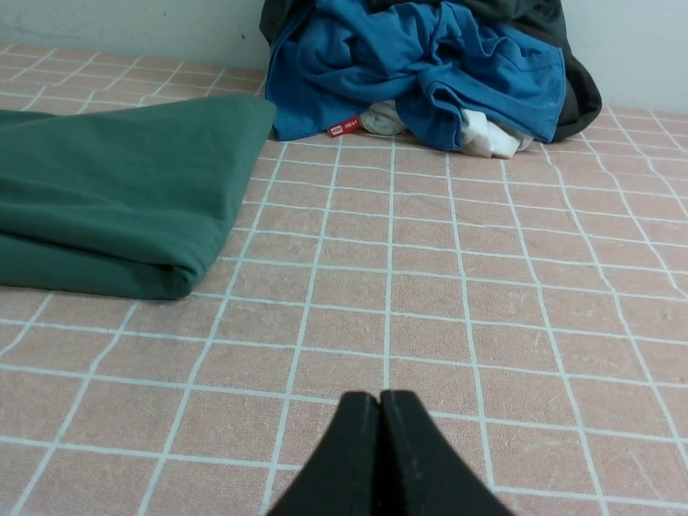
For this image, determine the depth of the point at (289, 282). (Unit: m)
0.400
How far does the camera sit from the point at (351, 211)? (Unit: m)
0.481
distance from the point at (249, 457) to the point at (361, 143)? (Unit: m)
0.364
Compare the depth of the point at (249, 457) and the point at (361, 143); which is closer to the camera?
point at (249, 457)
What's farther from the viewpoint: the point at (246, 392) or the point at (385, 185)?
point at (385, 185)
